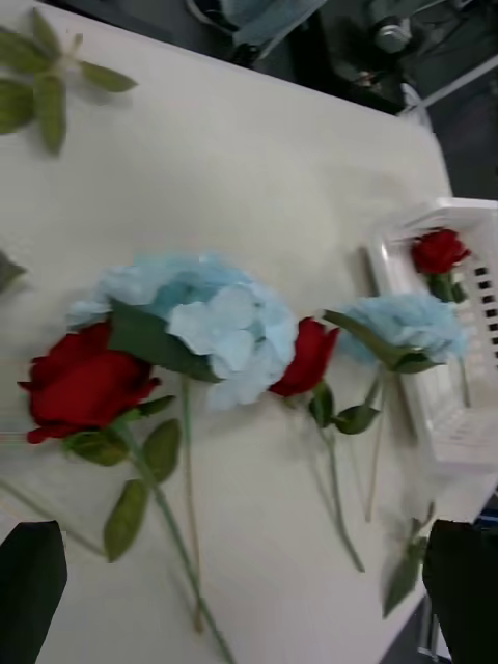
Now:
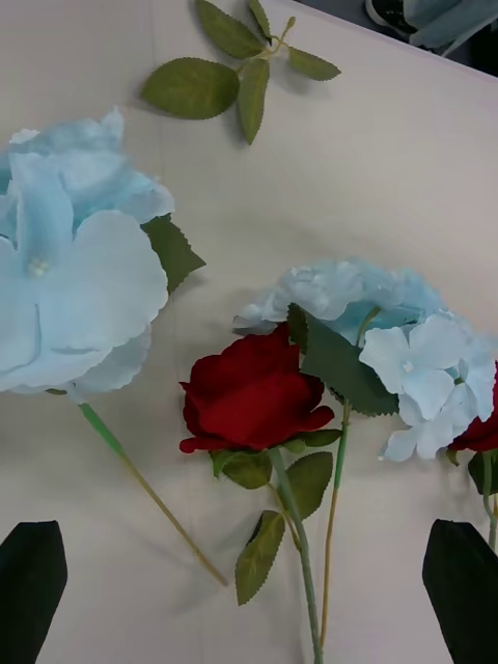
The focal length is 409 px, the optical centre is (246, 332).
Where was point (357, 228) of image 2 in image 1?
[176, 222]
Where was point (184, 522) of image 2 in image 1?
[49, 509]
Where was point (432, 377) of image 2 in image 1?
[234, 336]
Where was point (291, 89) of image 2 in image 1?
[91, 101]
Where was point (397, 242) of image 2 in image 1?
[216, 229]
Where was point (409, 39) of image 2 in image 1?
[232, 37]
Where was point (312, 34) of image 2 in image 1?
[105, 48]
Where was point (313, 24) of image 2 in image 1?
[104, 38]
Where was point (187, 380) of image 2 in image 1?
[26, 379]
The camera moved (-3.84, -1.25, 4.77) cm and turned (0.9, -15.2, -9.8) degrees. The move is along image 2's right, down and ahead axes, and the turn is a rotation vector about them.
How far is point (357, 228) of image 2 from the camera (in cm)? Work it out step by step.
Match in image 1: (176, 222)
Lens distortion: small
Corrected for the turn = (176, 222) rotated by (-0.9, 15.2, 9.8) degrees = (304, 228)
Parallax in x = 304 − 357 = -53 px
Pixels from centre = 304 − 246 = 58 px
Depth = (focal length × move right − pixels from centre × move ahead) ÷ parallax = (409 × (-3.84) − 58 × 4.77) ÷ (-53) = (-1570.56 − 276.66) ÷ (-53) = -1847.22 ÷ (-53) = 34.9 cm
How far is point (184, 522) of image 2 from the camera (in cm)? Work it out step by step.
Match in image 1: (49, 509)
Lens distortion: small
Corrected for the turn = (49, 509) rotated by (-0.9, 15.2, 9.8) degrees = (144, 476)
Parallax in y = 476 − 522 = -46 px
Pixels from centre = 476 − 332 = 144 px
Depth = (focal length × move down − pixels from centre × move ahead) ÷ parallax = (409 × (-1.25) − 144 × 4.77) ÷ (-46) = (-511.25 − 686.88) ÷ (-46) = -1198.13 ÷ (-46) = 26.0 cm
